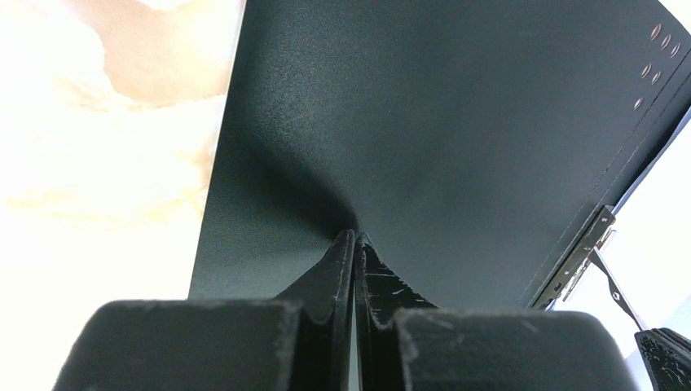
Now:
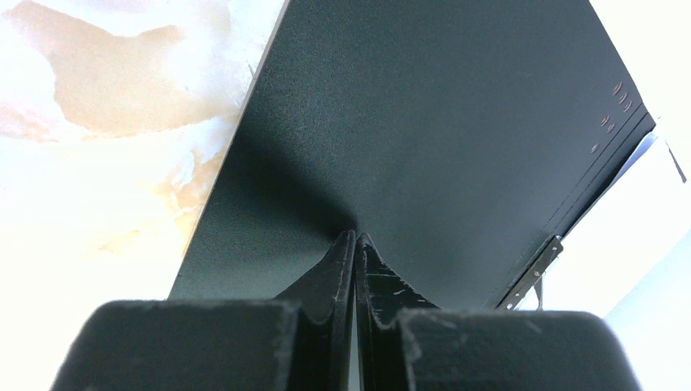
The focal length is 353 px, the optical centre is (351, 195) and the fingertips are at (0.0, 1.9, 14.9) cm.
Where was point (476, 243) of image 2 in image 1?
[509, 222]
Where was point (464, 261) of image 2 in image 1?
[499, 242]
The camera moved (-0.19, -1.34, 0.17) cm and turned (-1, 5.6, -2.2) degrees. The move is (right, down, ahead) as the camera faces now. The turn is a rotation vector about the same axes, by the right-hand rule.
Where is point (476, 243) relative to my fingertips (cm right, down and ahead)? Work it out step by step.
Match in image 1: (509, 222)
Lens distortion: small
Corrected for the turn = (509, 222) rotated by (1, -5.6, 2.2) degrees = (468, 220)
Disparity in y = 220 - 243 = -23 px
Pixels from centre = 220 - 195 = 25 px
Depth = (focal length · move down - pixels from centre · move ahead) / disparity = (353 · (-1.34) - 25 · 0.17) / (-23) = (-473.02 - 4.25) / (-23) = -477.27 / (-23) = 20.8 cm
Right of the camera = (x - centre x) · depth / focal length = (476 - 351) · 20.8 / 353 = 7.4 cm
Down from the camera = (y - centre y) · depth / focal length = (243 - 195) · 20.8 / 353 = 2.8 cm
Offset = (right, down, depth) - fingertips = (7.4, 2.8, 20.8) - (0.0, 1.9, 14.9) = (7.4, 0.9, 5.9) cm
Would closing now pinch that exact spot? no
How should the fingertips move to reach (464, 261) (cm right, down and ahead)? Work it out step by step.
Match in image 1: (499, 242)
Lens distortion: small
Corrected for the turn = (499, 242) rotated by (1, -5.6, 2.2) degrees = (458, 239)
Disparity in y = 239 - 261 = -22 px
Pixels from centre = 239 - 195 = 44 px
Depth = (focal length · move down - pixels from centre · move ahead) / disparity = (353 · (-1.34) - 44 · 0.17) / (-22) = (-473.02 - 7.48) / (-22) = -480.5 / (-22) = 21.8 cm
Right of the camera = (x - centre x) · depth / focal length = (464 - 351) · 21.8 / 353 = 7.0 cm
Down from the camera = (y - centre y) · depth / focal length = (261 - 195) · 21.8 / 353 = 4.1 cm
Offset = (right, down, depth) - fingertips = (7.0, 4.1, 21.8) - (0.0, 1.9, 14.9) = (7.0, 2.2, 6.9) cm
Would closing now pinch that exact spot? no
